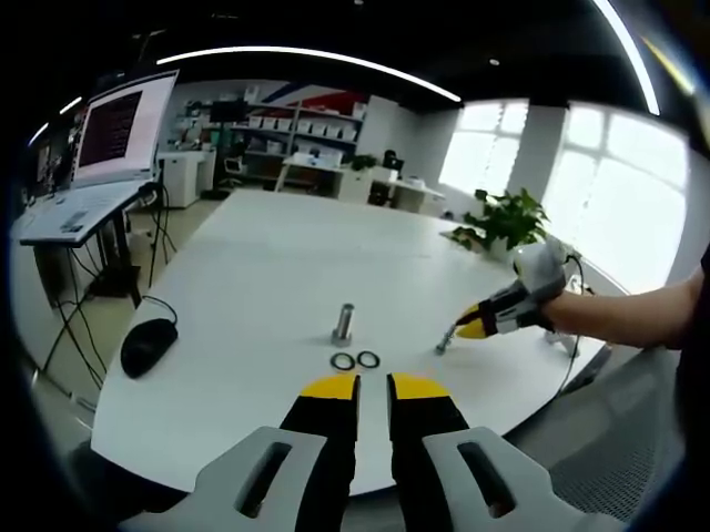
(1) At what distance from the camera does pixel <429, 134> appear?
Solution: 14.8 feet.
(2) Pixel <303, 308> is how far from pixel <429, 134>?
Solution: 17.6 feet.
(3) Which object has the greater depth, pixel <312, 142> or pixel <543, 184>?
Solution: Pixel <312, 142>.
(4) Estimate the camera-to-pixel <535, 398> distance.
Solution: 1.0 feet.
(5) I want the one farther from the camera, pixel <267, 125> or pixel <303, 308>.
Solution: Pixel <267, 125>.
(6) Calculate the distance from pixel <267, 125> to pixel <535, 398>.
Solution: 19.0 feet.
